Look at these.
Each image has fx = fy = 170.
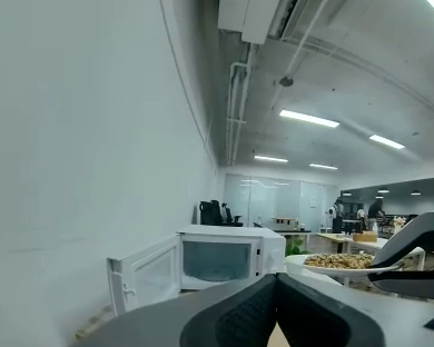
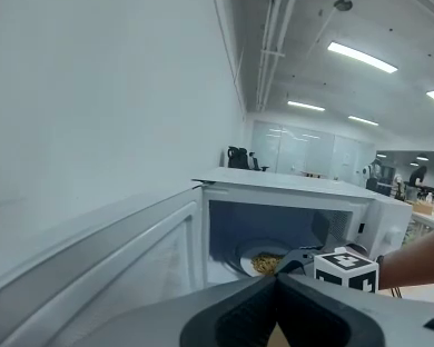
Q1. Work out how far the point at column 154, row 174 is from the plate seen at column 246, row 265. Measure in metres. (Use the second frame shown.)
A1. roughly 0.5 m

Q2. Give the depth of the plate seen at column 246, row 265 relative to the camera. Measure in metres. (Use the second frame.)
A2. roughly 0.3 m

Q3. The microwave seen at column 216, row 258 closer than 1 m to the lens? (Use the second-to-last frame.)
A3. yep

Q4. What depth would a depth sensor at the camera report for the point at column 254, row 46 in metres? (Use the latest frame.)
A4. roughly 2.7 m

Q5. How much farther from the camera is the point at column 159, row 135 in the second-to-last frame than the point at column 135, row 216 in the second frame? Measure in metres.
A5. 1.0 m

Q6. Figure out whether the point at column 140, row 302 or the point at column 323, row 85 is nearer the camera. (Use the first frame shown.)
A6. the point at column 140, row 302

